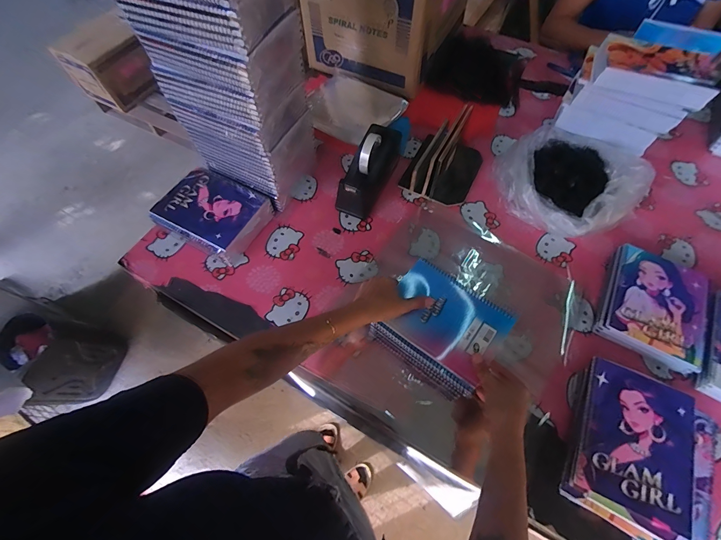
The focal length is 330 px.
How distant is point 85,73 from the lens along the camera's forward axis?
2045 mm

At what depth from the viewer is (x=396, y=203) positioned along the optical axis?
76.7 centimetres

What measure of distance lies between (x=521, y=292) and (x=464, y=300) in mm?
163

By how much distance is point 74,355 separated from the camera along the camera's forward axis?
1.229 metres

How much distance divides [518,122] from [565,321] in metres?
0.591

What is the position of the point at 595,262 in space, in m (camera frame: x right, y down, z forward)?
(0.496, -0.015, 0.695)

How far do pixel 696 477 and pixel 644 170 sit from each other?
1.823ft

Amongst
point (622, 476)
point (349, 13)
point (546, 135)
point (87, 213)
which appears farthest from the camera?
point (87, 213)

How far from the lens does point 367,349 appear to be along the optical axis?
621mm

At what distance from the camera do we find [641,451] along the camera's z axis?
1.578 ft

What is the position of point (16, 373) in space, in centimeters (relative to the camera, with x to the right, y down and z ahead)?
(-120.6, 36.3, 115.7)

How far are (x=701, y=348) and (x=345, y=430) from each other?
3.745 feet

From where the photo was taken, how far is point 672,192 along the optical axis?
31.29 inches

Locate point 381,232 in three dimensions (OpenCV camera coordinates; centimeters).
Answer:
(4.5, -8.2, 72.2)

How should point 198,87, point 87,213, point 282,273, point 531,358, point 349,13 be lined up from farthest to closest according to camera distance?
point 87,213
point 349,13
point 282,273
point 531,358
point 198,87

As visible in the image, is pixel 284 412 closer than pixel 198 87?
No

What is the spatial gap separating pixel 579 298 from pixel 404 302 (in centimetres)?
36.5

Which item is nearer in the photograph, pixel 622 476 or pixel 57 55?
pixel 622 476

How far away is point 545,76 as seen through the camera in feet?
3.328

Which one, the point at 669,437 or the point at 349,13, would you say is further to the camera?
the point at 349,13

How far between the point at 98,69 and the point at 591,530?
2.962 metres

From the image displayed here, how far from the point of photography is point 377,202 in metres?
0.762

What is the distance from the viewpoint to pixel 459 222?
747mm
